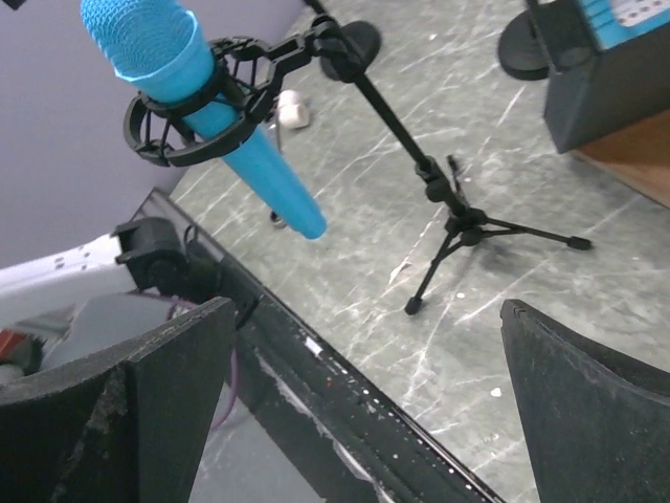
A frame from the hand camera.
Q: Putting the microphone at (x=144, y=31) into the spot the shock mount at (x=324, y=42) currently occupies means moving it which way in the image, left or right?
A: Right.
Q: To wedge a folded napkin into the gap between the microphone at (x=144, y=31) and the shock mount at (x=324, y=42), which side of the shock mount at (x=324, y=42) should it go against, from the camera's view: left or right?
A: Left.
